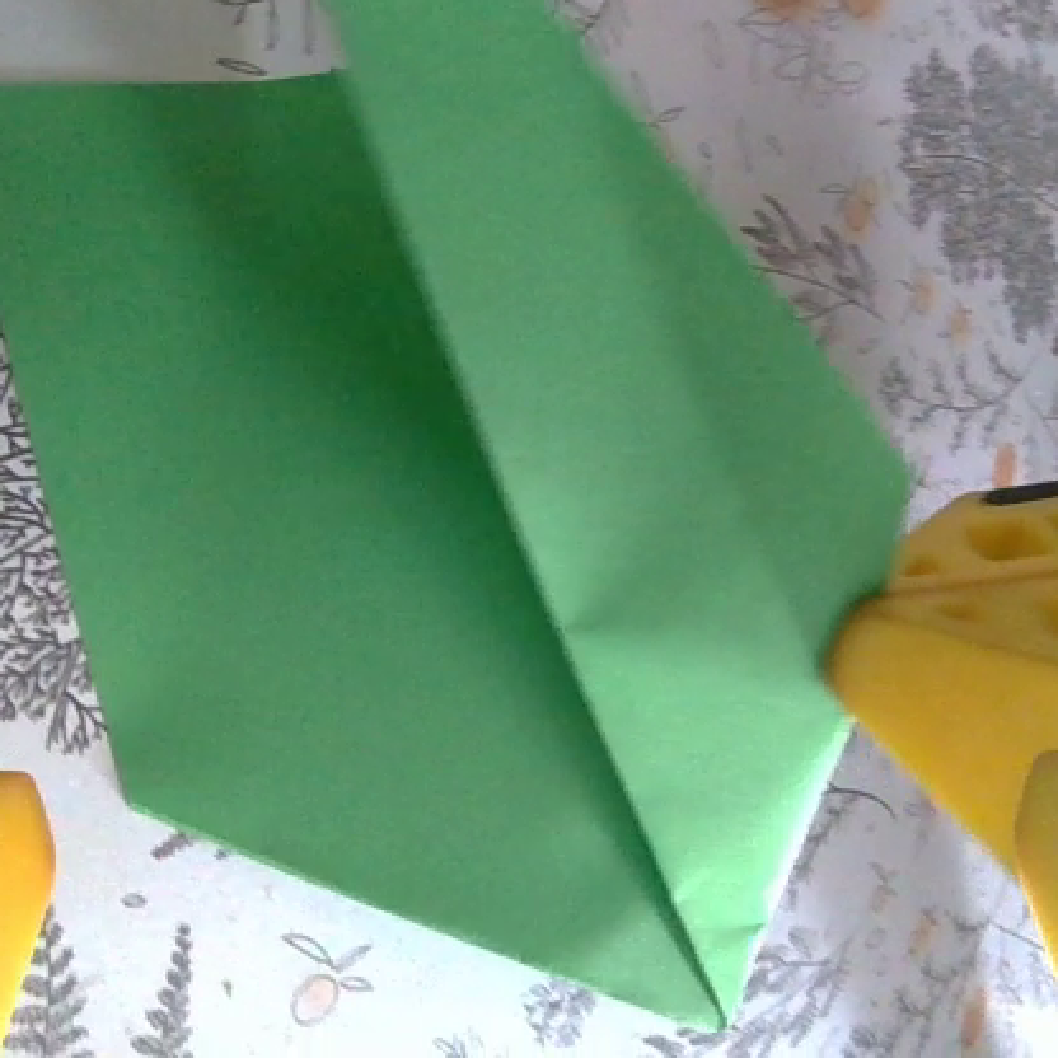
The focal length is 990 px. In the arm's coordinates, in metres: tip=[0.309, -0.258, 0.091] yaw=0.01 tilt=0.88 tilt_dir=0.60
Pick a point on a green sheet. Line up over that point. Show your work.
Green sheet: at (471, 512)
Where the gripper would land: (177, 686)
Offset right in the image ~ 0.049 m
Offset up in the image ~ 0.023 m
Image right, in the arm's axes = (cos(yaw), sin(yaw)) = (cos(0.01), sin(0.01)) = (1.000, 0.010)
Image up, in the arm's axes = (-sin(yaw), cos(yaw)) = (-0.010, 1.000)
Move = offset right * image right + offset up * image up = 0.049 * (1.000, 0.010) + 0.023 * (-0.010, 1.000) = (0.049, 0.023) m
New position = tip + move = (0.309, -0.258) + (0.049, 0.023) = (0.358, -0.235) m
Length of the move = sqrt(0.049**2 + 0.023**2) = 0.054 m
Already lined up (within 0.02 m)? 0.054 >= 0.02, so no
